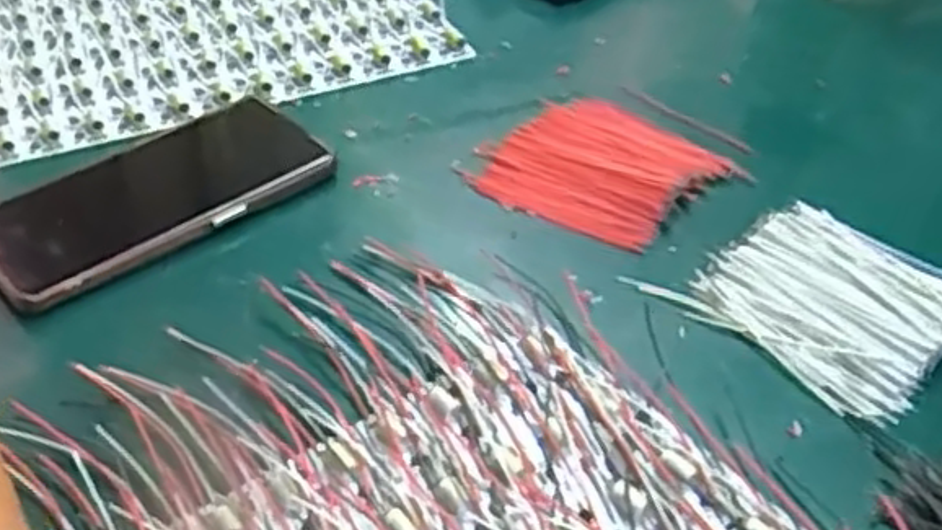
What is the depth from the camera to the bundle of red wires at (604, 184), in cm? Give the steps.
Opposite edges: (466, 178), (742, 170)
Actual size parallel to the image plane ≈ 12.7 cm
Apparent size = √((742 − 466)² + (178 − 170)²) = 276 px
Focal length ≈ 1030 px
Distance = focal length × actual size ÷ apparent size = 1030 × 12.7 ÷ 276 = 47.4 cm
